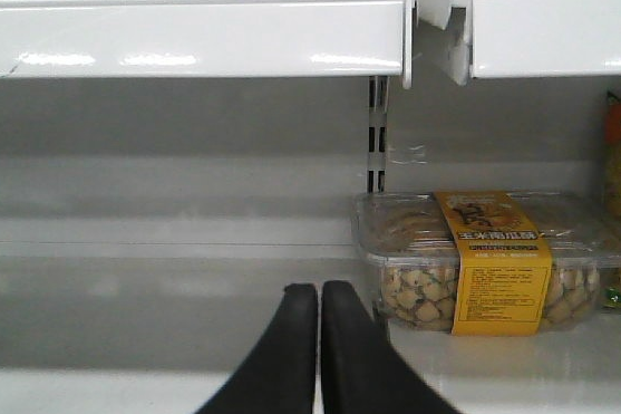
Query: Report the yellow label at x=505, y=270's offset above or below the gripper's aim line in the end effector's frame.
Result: Down 0.157 m
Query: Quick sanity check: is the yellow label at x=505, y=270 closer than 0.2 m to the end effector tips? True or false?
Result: False
